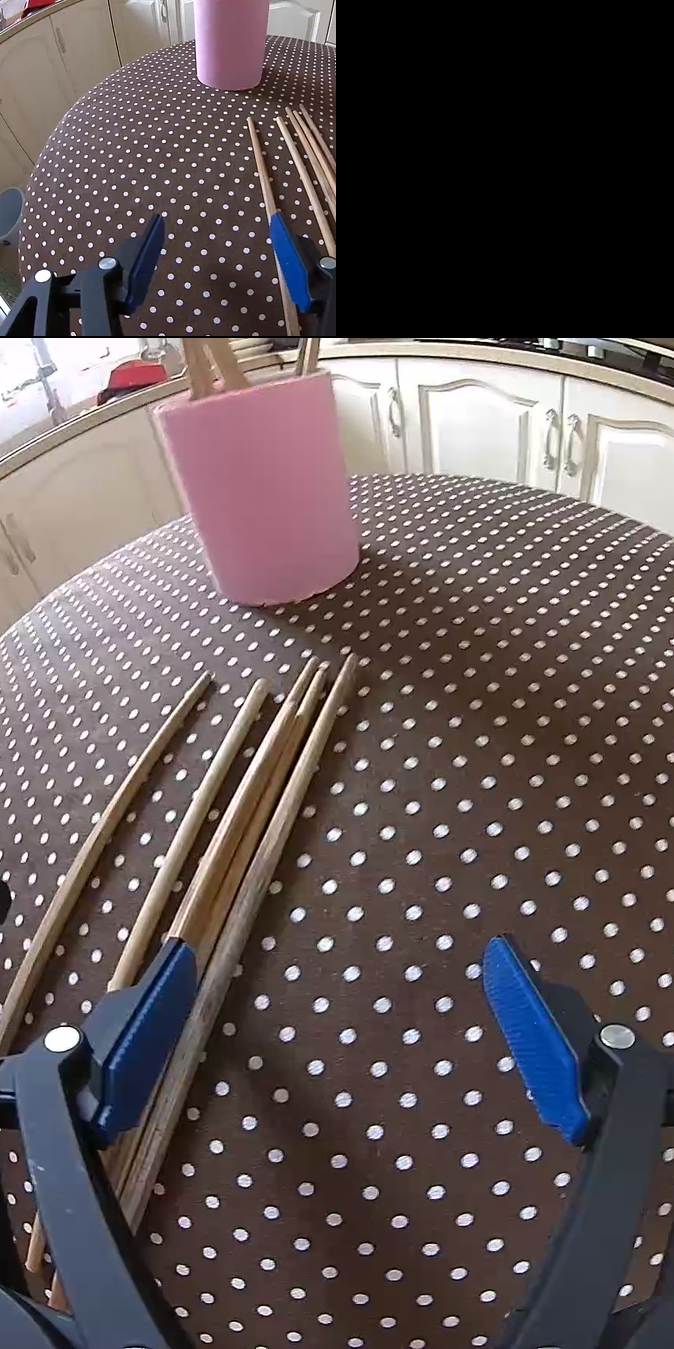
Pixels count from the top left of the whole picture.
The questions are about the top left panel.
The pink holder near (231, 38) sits 19.7 centimeters from the camera.
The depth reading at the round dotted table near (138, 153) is 20.4 centimeters.
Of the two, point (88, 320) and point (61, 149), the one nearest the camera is point (88, 320).
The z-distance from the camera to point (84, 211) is 17.4 centimeters.
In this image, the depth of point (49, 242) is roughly 16.0 centimeters.
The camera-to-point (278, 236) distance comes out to 9.7 centimeters.
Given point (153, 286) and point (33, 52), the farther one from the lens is point (33, 52).
